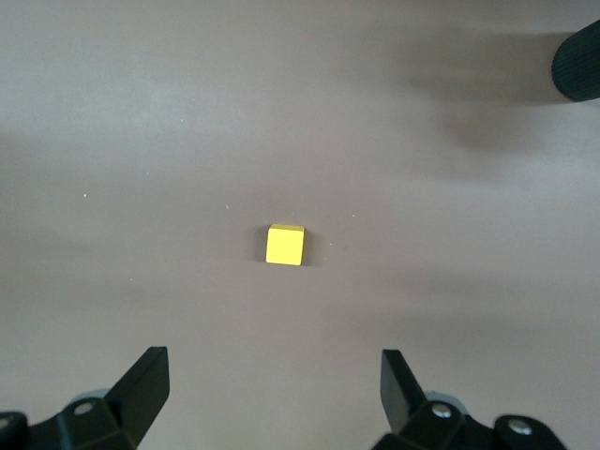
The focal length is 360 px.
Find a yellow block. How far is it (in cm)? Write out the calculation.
Location: (285, 245)
Edge pixels: (283, 265), (287, 225)
Span in the image = √((287 − 283)² + (265 − 225)²) = 40 px
Physical span ≈ 5.6 cm
Distance from the camera = focal length × physical span / span in the image = 360 × 5.6 / 40 = 50.4 cm
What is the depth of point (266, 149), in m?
0.539
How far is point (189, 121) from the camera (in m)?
0.537
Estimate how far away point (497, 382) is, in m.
0.582
